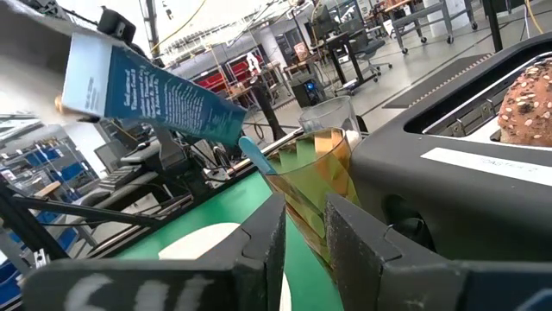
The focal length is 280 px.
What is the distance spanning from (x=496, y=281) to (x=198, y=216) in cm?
74.5

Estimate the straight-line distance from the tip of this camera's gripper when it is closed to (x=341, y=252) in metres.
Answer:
0.027

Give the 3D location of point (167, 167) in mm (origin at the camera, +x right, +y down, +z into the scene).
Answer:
(-284, 28, 726)

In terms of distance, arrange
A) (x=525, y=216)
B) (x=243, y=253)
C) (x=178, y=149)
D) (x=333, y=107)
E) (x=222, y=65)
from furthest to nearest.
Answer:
(x=222, y=65)
(x=178, y=149)
(x=333, y=107)
(x=525, y=216)
(x=243, y=253)

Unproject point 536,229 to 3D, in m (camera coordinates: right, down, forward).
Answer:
(0.089, 0.025, 0.094)

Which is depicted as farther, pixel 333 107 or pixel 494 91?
pixel 333 107

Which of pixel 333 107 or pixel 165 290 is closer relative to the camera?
pixel 165 290

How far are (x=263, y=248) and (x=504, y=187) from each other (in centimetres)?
10.1

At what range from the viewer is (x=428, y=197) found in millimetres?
128

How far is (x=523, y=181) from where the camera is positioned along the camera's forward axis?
4.06 inches

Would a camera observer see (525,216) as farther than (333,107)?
No

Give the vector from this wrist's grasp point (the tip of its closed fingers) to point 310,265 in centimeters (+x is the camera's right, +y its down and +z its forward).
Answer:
(3.5, 12.7, 26.2)

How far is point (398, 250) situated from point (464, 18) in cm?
556.8

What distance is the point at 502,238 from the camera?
0.342 ft

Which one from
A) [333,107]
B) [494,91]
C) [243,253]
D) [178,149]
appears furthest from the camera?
[178,149]

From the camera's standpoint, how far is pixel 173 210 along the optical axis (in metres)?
0.813

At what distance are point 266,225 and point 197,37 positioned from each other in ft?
16.691

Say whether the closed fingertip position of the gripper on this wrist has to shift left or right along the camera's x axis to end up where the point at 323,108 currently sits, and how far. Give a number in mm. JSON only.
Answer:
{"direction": "right", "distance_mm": 79}

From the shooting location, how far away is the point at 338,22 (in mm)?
4040

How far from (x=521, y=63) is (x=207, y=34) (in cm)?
496.1

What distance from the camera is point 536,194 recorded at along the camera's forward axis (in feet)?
0.321

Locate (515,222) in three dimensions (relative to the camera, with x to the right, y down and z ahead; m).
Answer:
(0.087, 0.024, 0.100)

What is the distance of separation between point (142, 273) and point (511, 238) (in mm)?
125

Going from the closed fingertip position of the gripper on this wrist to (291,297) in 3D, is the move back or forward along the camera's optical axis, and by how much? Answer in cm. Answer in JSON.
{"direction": "forward", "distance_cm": 22.5}

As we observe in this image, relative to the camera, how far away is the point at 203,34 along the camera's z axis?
4.579 metres

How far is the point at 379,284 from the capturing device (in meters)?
0.062

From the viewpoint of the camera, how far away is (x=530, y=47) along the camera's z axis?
0.238 metres
